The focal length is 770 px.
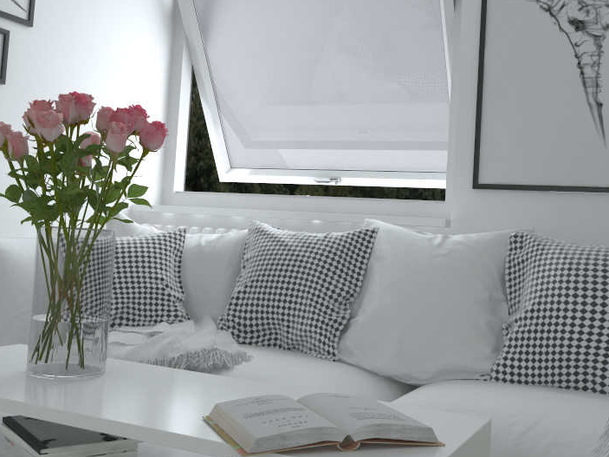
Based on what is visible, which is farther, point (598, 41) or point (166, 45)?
point (166, 45)

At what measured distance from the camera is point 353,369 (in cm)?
230

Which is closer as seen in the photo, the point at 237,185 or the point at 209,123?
the point at 209,123

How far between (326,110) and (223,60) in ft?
1.81

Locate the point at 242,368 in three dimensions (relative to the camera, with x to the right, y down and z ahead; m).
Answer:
(-0.17, 0.39, 2.16)

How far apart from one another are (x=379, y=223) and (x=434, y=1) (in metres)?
1.01

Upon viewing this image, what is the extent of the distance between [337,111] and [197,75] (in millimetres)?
721

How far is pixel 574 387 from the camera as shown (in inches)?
81.7

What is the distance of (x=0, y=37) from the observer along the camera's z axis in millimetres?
2696

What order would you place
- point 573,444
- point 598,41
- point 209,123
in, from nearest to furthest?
point 573,444 < point 598,41 < point 209,123

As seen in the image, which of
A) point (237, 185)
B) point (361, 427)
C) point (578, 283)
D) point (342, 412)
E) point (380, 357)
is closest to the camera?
point (361, 427)

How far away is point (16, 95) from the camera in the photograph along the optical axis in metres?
2.79

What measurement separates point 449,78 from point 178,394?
2084 mm

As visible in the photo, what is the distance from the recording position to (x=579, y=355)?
2053mm

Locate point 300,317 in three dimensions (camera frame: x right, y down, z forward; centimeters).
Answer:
(-1, 28, 247)

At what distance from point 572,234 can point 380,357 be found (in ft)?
2.84

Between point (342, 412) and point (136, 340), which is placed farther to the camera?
point (136, 340)

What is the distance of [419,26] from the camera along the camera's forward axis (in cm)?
313

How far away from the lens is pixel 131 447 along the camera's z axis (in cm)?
155

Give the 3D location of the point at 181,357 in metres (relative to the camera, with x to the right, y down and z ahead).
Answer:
(-0.34, 0.36, 2.16)

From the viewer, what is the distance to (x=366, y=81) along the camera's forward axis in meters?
3.35

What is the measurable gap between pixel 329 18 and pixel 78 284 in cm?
205

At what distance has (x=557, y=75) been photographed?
8.82ft
